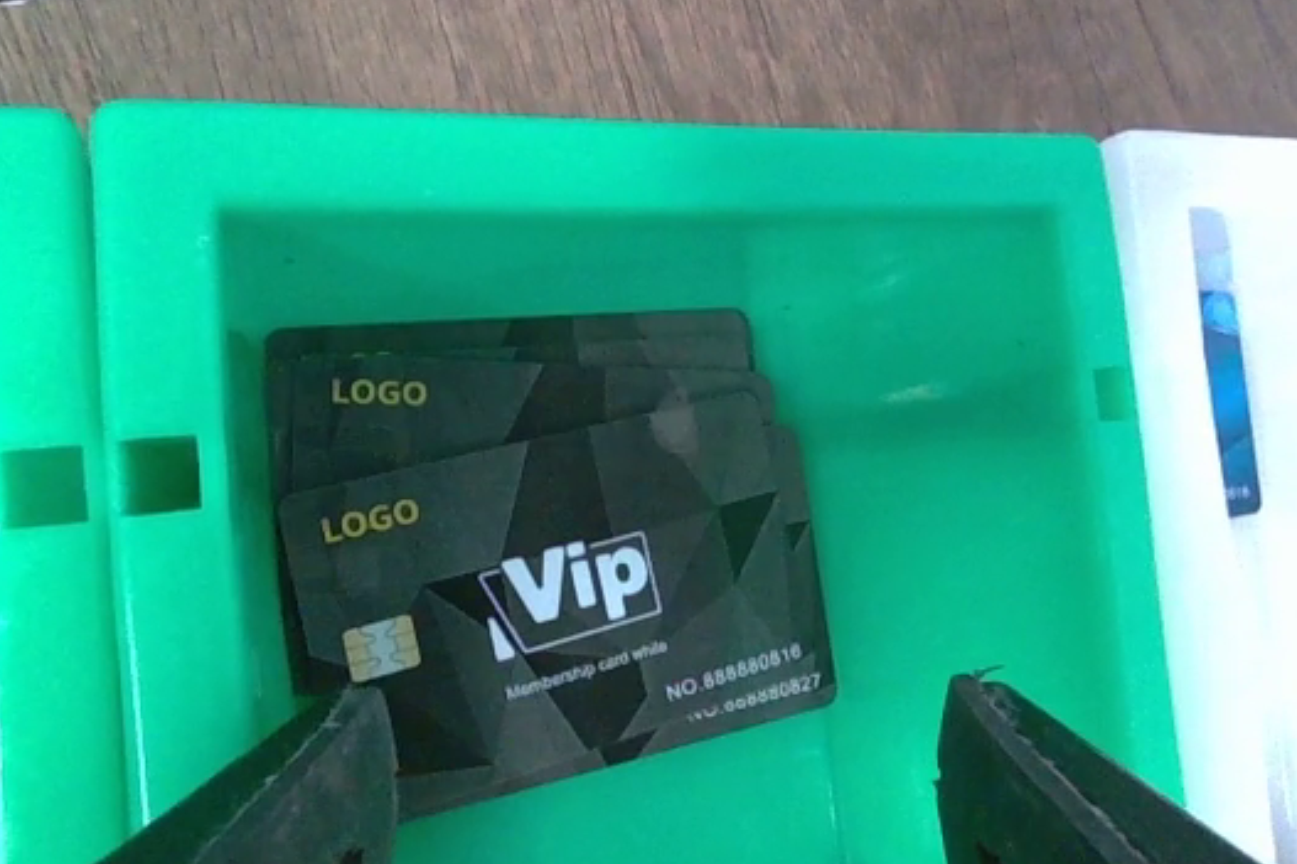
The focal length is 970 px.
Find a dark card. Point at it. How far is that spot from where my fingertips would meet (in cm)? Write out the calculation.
Where the fingertips would meet: pixel (668, 743), depth ≈ 9.5 cm
Dark card: pixel (545, 599), depth ≈ 16.4 cm
Forward = object depth - fingertip depth = 16.4 - 9.5 = 6.9 cm
Right of the fingertips ≈ -2.1 cm
Down from the fingertips ≈ 0.1 cm
Straight-line distance = √(forward² + right² + down²) = √(6.9² + (-2.1)² + 0.1²) = 7.2 cm
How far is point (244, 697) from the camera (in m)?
0.09
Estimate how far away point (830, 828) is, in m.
0.19
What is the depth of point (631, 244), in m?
0.12
